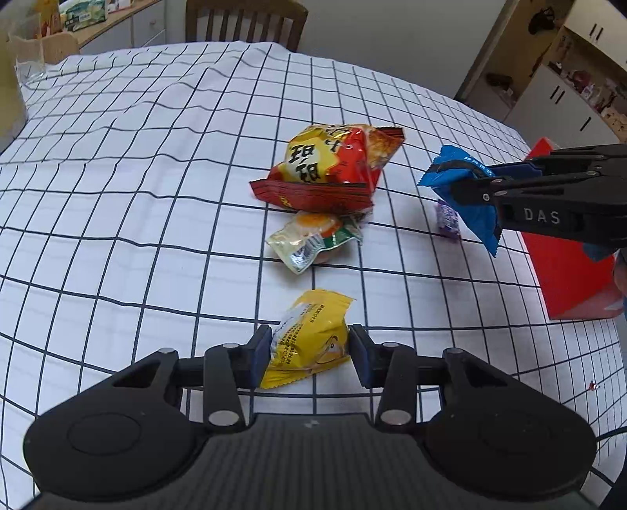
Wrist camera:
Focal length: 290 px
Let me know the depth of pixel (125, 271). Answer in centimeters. Pixel (125, 271) sits about 17.2 cm away.
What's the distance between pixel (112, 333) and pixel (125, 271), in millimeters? My estimate is 44 mm.
